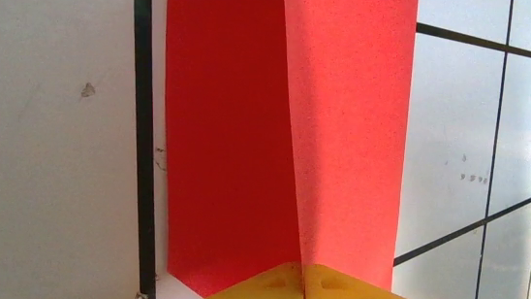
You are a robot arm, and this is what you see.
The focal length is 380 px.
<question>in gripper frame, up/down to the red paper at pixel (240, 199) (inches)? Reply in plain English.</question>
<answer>In the gripper's frame, the red paper at pixel (240, 199) sits relative to its pointing line, up or down, at 0.6 inches up.</answer>
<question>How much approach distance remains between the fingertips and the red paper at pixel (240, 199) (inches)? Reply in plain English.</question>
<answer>The remaining forward travel before the fingers are even with the red paper at pixel (240, 199) is 0.5 inches.</answer>
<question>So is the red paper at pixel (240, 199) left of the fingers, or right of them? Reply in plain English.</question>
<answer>With the gripper as reference, the red paper at pixel (240, 199) sits to the left.</answer>
